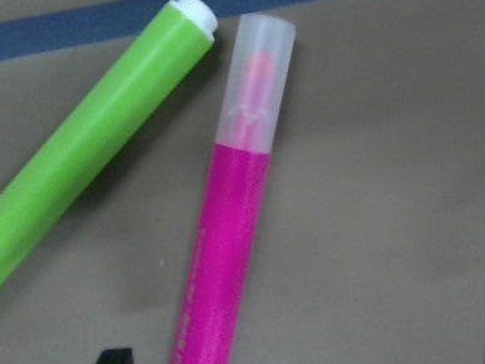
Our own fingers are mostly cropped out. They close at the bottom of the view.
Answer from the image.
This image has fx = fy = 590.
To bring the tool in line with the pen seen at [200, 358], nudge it left.
